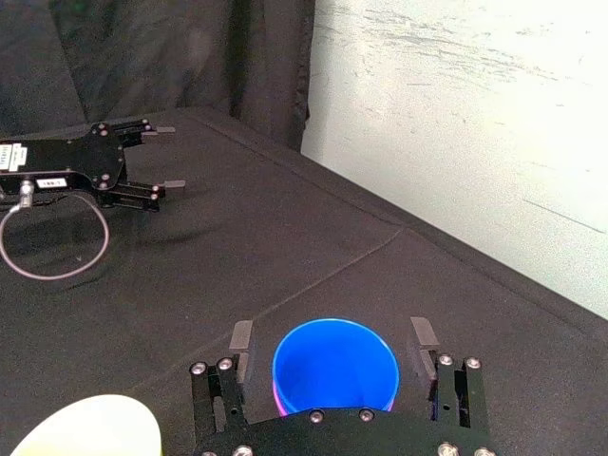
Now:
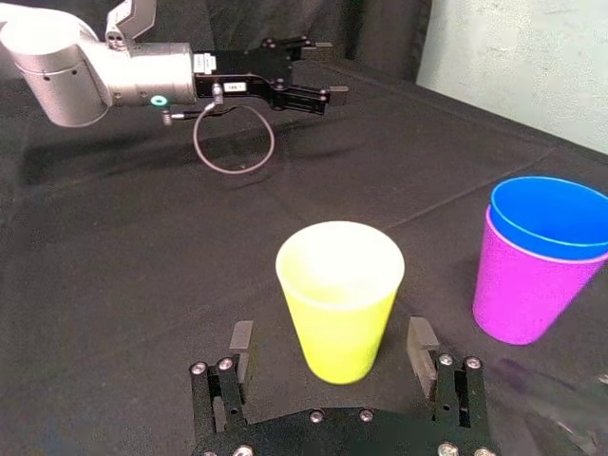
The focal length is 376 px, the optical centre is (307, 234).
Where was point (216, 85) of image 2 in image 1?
[25, 182]
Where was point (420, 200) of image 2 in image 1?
[264, 299]
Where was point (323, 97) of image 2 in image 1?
[154, 195]
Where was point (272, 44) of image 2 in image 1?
[103, 130]
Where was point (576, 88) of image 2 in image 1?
[438, 153]
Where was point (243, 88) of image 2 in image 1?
[63, 184]
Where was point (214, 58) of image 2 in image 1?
[25, 150]
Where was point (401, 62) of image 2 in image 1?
[286, 118]
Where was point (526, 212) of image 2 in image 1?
[327, 351]
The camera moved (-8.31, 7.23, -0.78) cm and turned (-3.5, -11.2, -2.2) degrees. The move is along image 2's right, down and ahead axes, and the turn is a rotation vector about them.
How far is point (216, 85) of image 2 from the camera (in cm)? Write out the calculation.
Match in image 1: (25, 182)
Lens distortion: small
With the camera's turn undone = (25, 182) rotated by (3.5, 11.2, 2.2) degrees = (126, 157)
Parallax in x = 126 - 216 = -90 px
Pixels from centre = 126 - 307 = -181 px
Depth = (focal length × move right - pixels from centre × move ahead) / parallax = (376 × (-8.31) - (-181) × (-0.78)) / (-90) = (-3124.56 - 141.18) / (-90) = -3265.74 / (-90) = 36.3 cm
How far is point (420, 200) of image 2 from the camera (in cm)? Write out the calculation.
Match in image 1: (264, 299)
Lens distortion: small
With the camera's turn undone = (264, 299) rotated by (3.5, 11.2, 2.2) degrees = (336, 275)
Parallax in x = 336 - 420 = -84 px
Pixels from centre = 336 - 307 = 29 px
Depth = (focal length × move right - pixels from centre × move ahead) / parallax = (376 × (-8.31) - 29 × (-0.78)) / (-84) = (-3124.56 - (-22.62)) / (-84) = -3101.94 / (-84) = 36.9 cm
